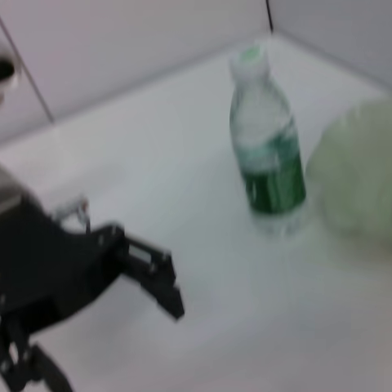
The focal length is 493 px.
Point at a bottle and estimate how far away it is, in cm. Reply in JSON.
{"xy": [266, 155], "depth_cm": 42.9}
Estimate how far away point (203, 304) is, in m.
0.448
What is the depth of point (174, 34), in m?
0.827
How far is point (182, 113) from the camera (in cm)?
73.7
